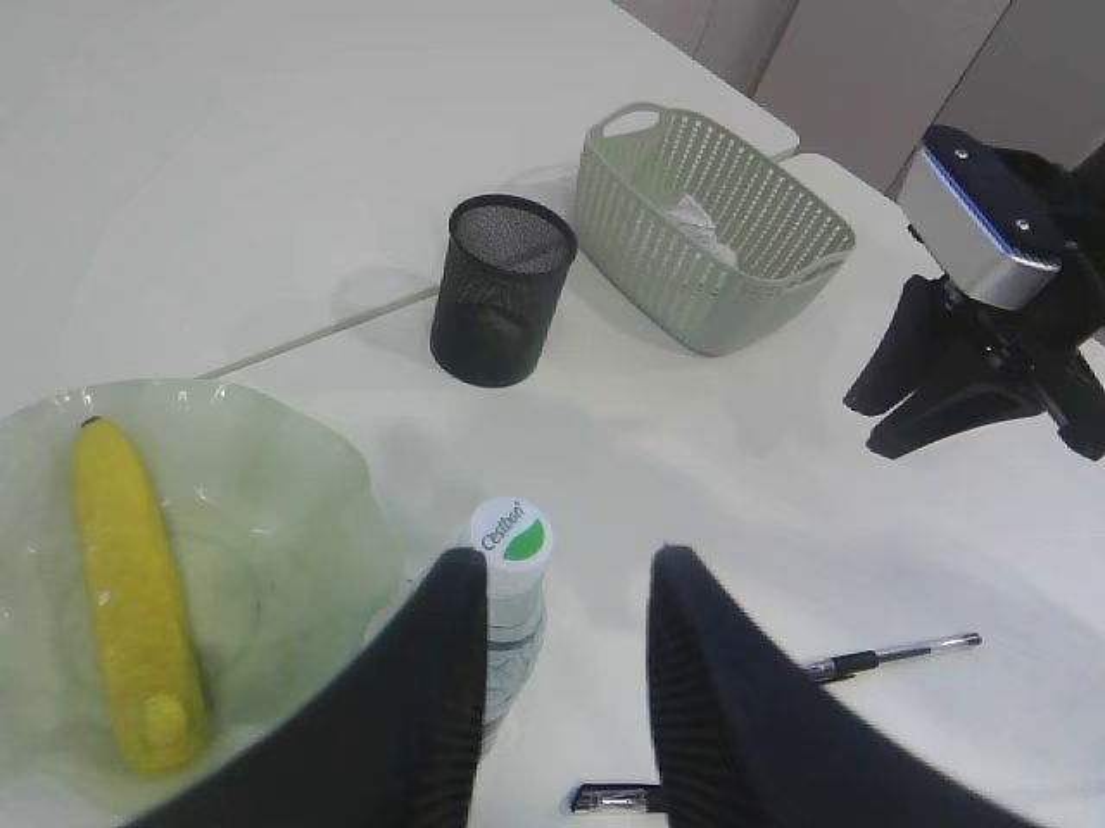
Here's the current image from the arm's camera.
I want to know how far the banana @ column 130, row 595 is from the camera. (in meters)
0.382 m
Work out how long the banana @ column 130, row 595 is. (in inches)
6.8 in
